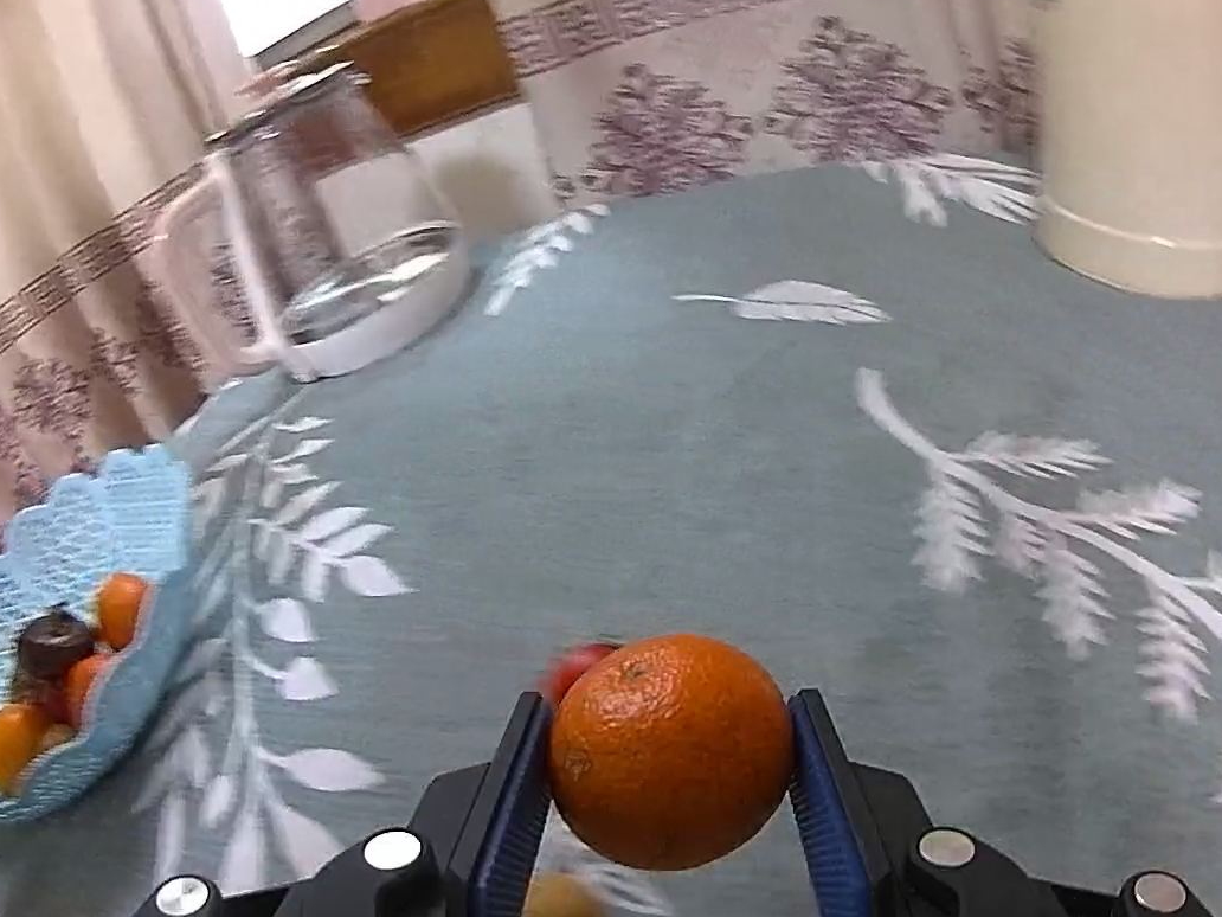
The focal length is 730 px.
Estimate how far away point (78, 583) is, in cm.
30.3
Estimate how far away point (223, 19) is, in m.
0.463
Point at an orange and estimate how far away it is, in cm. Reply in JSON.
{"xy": [671, 751], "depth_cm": 9.9}
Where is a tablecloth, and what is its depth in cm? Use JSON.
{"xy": [677, 455], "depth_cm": 27.1}
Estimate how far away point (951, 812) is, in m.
0.149
